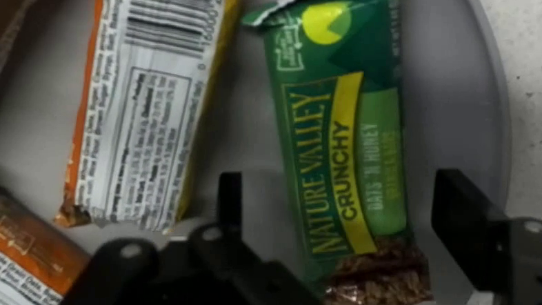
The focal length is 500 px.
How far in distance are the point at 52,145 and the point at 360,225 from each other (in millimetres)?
115

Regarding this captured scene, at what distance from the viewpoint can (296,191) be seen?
171mm

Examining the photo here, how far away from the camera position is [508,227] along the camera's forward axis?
123mm

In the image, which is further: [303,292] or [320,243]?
[320,243]

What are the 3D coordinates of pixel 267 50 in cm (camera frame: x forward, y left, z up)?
(15.7, 0.1, 3.2)

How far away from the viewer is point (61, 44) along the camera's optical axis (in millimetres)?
167

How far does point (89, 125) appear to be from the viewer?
15.2 cm

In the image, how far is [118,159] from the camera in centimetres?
15.5

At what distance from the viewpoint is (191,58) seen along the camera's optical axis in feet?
0.48

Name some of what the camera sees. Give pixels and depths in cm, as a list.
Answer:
- green bar (333, 107): 15.9 cm

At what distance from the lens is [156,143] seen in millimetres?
155

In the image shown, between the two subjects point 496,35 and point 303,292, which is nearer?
point 303,292

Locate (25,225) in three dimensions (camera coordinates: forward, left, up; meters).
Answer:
(0.178, 0.089, -0.026)

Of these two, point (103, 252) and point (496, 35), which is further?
point (496, 35)

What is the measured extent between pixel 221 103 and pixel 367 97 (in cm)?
5.2

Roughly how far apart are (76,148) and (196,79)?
4.5 cm

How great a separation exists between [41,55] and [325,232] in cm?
11.5

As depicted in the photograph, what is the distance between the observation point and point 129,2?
13.9 centimetres
